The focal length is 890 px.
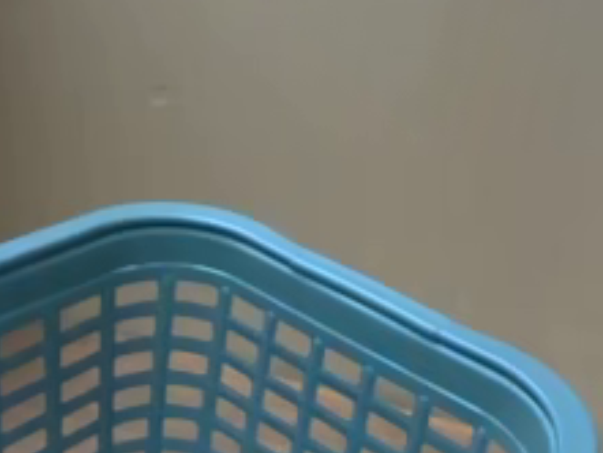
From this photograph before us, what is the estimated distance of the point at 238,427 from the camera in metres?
0.581

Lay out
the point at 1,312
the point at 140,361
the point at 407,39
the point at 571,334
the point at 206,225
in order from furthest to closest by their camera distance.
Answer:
1. the point at 571,334
2. the point at 407,39
3. the point at 140,361
4. the point at 206,225
5. the point at 1,312

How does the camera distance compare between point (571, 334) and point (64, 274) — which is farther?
point (571, 334)

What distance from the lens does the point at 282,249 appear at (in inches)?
20.13

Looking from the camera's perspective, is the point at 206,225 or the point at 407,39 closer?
the point at 206,225

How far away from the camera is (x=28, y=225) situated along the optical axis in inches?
35.41

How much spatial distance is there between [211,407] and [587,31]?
0.400 metres

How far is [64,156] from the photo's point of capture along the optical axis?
2.819 feet

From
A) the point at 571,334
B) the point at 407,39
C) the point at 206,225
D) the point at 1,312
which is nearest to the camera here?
the point at 1,312

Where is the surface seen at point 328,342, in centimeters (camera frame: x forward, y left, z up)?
(49.3, -1.7, -6.2)

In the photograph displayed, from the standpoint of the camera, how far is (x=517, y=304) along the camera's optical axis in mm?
788

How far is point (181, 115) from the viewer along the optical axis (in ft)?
2.649

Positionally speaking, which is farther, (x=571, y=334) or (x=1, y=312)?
(x=571, y=334)

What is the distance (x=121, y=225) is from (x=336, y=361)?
5.73 inches

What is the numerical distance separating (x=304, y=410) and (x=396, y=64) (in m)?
0.330

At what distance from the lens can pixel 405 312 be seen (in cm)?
46.3

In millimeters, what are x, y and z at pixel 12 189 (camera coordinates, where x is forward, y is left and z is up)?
(889, 270, 38)

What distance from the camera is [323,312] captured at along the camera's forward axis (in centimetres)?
49.4

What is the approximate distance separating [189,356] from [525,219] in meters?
0.305

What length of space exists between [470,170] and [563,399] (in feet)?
1.208

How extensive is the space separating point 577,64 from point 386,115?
16.7 cm

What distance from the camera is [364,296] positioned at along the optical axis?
1.564 feet

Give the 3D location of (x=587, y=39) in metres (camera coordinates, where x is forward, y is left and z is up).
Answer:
(0.676, -0.230, 0.149)
